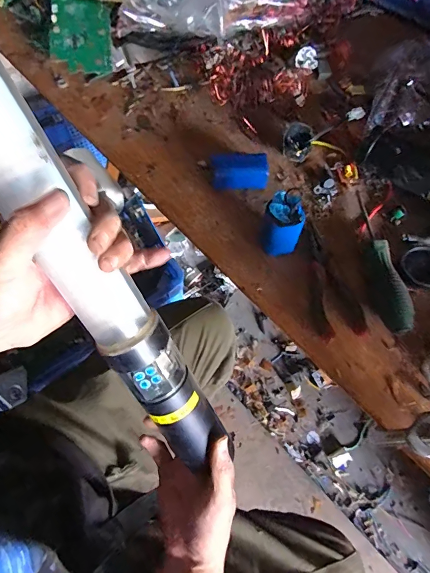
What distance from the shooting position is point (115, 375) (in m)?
0.542

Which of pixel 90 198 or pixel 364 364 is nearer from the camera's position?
pixel 90 198

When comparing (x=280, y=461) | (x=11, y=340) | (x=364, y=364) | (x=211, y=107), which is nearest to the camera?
(x=11, y=340)

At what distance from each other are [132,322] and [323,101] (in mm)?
466

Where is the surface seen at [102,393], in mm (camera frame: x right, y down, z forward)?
(-163, 155, 530)

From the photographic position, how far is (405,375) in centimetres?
40.3

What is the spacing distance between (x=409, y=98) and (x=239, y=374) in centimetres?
81.2

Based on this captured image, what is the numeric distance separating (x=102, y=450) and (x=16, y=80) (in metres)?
1.181

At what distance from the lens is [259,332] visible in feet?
3.861

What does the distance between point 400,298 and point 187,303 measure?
0.356 m

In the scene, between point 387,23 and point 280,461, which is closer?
point 387,23

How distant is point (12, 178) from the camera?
22.2cm

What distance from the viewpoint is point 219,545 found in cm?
35.7

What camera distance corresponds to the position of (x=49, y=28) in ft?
1.915

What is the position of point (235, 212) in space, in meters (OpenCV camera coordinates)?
(0.026, -0.094, 0.483)

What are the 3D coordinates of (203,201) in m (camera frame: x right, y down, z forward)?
(-0.015, -0.111, 0.493)

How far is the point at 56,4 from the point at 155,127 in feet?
0.875

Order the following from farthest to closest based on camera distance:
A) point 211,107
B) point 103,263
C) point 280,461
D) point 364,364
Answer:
point 280,461, point 211,107, point 364,364, point 103,263

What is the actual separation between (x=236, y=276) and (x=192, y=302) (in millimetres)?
221

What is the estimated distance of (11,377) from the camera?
0.963ft

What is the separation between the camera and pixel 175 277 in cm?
83.8

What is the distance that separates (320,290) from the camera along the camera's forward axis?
0.422m

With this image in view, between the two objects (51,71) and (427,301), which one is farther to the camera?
(51,71)
